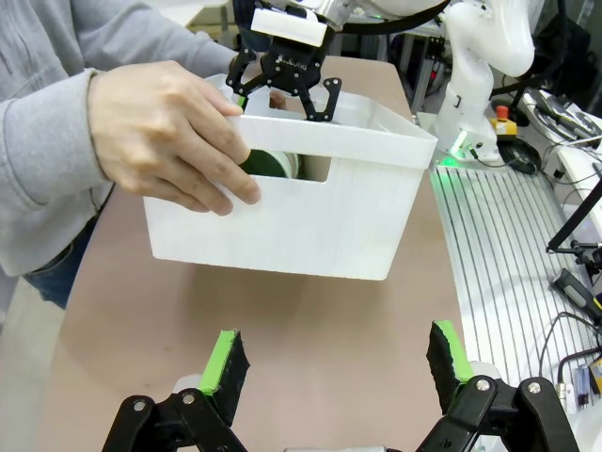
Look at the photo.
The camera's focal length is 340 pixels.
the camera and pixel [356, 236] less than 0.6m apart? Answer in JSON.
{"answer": true}
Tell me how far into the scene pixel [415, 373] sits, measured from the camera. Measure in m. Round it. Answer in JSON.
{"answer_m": 0.41}
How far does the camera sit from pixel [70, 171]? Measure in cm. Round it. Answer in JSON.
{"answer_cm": 20}
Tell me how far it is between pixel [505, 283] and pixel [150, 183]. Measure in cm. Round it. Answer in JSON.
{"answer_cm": 71}
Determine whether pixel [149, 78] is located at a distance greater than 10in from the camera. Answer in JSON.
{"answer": false}
